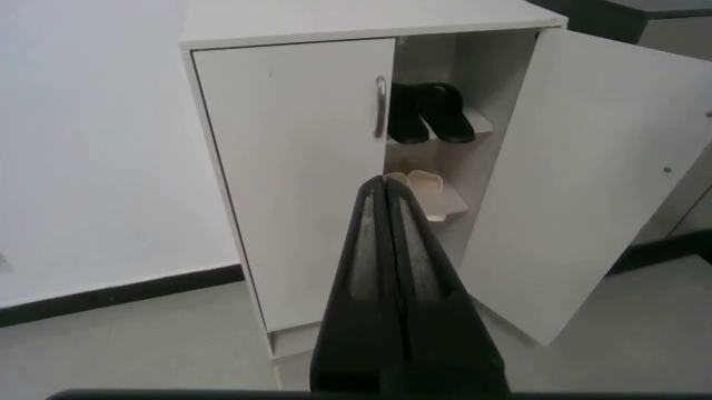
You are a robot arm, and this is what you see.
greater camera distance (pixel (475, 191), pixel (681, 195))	pixel (681, 195)
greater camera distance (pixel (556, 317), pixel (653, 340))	pixel (653, 340)
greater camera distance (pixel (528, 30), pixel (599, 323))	pixel (599, 323)
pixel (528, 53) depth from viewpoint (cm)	59
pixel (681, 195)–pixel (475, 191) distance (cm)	65
